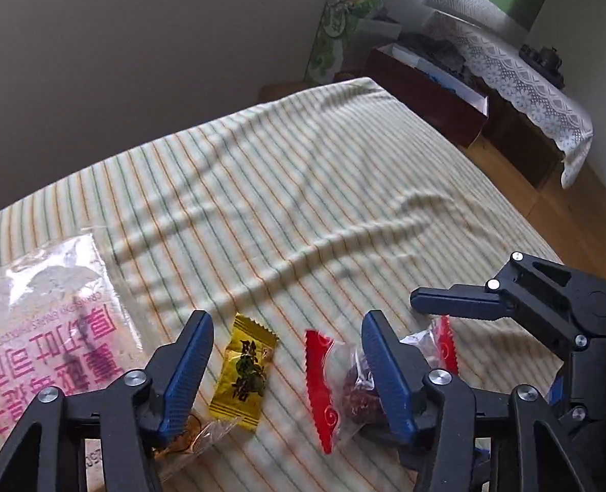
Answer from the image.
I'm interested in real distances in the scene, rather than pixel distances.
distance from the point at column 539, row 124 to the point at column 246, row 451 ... 113.4cm
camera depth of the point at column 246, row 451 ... 11.5cm
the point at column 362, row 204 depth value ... 21.2cm
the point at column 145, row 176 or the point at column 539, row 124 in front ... the point at column 145, row 176
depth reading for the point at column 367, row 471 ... 11.9cm
